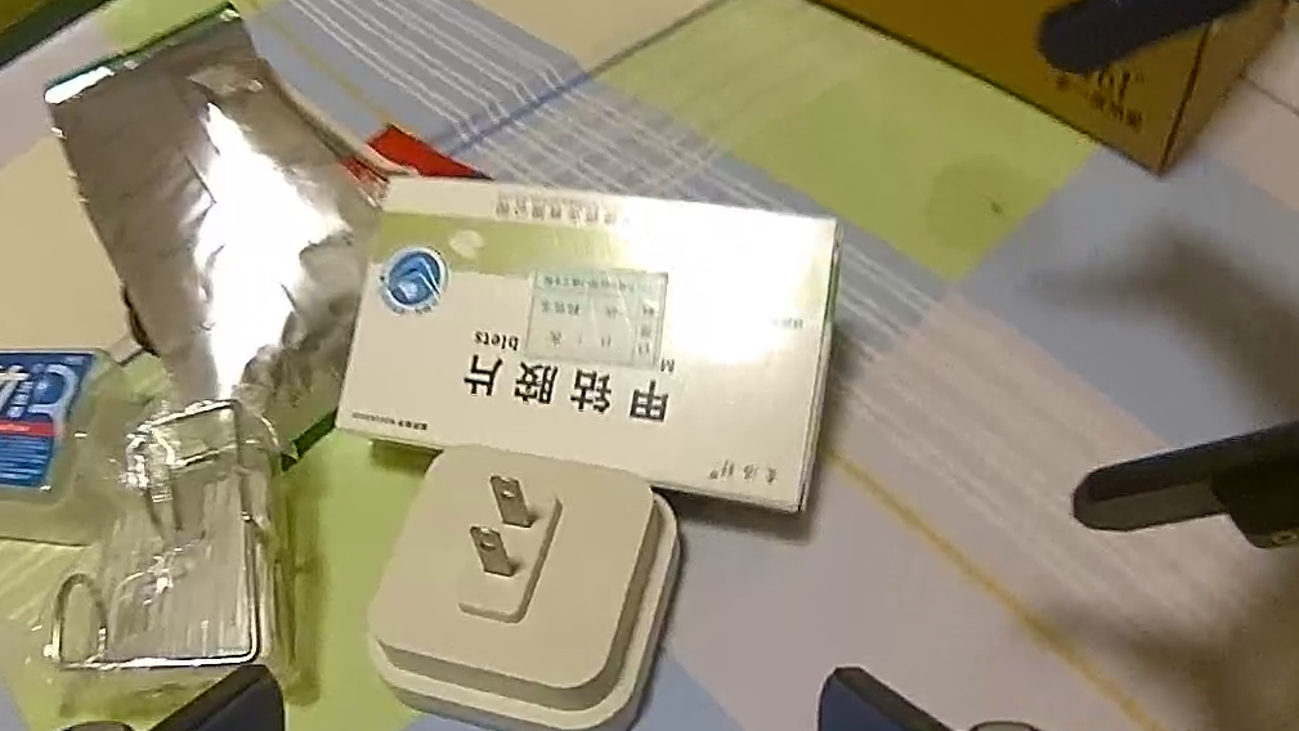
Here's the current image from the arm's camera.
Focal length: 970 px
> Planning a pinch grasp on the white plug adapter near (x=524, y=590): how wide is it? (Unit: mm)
Roughly 61 millimetres.
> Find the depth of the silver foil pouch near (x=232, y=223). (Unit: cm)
Roughly 26.4 centimetres.
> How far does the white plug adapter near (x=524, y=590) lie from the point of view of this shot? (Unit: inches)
Roughly 7.9 inches.
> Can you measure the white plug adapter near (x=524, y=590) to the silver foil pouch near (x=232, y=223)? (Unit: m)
Roughly 0.145 metres.
